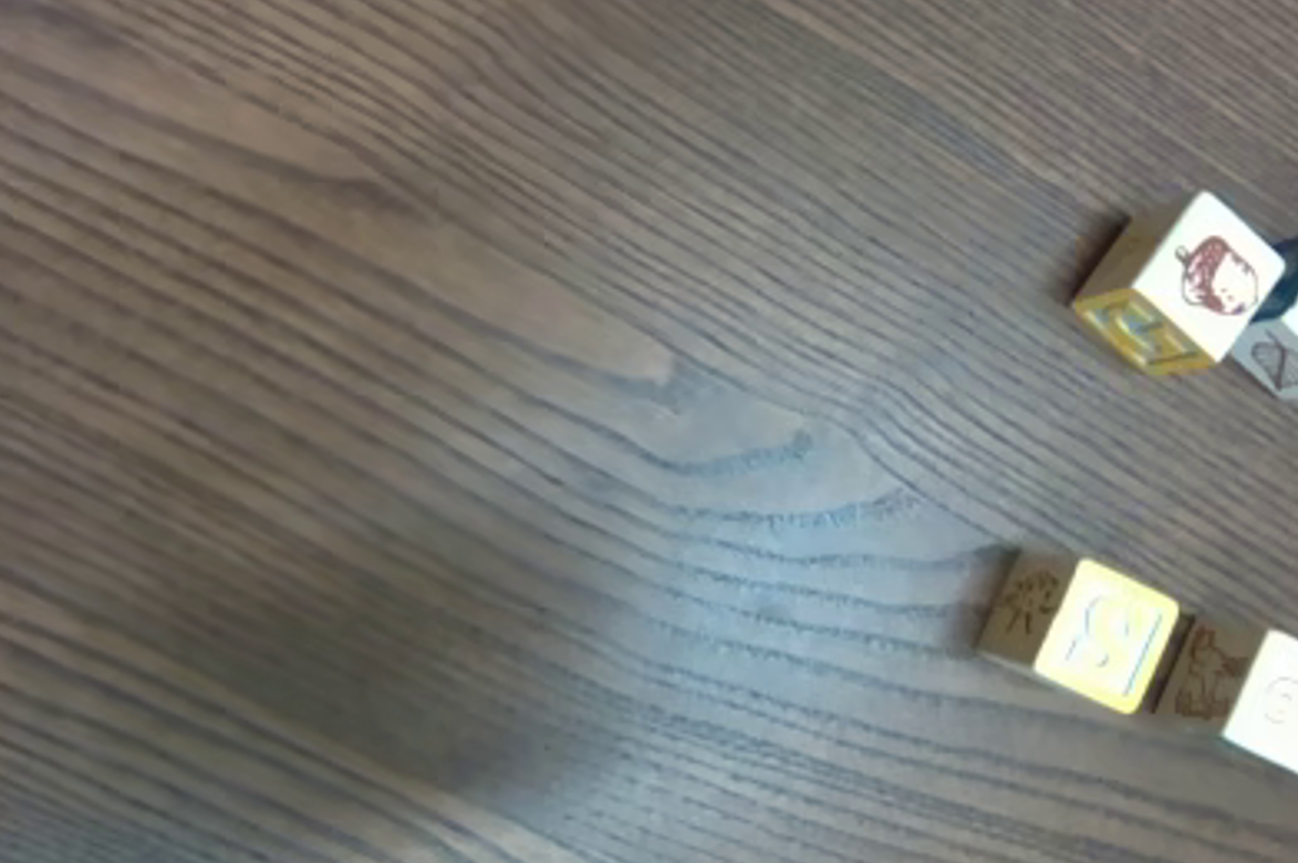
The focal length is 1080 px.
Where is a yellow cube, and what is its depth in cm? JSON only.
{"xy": [1083, 628], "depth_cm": 26.1}
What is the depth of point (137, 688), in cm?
25.3
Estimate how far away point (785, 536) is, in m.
0.279
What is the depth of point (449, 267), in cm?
26.0
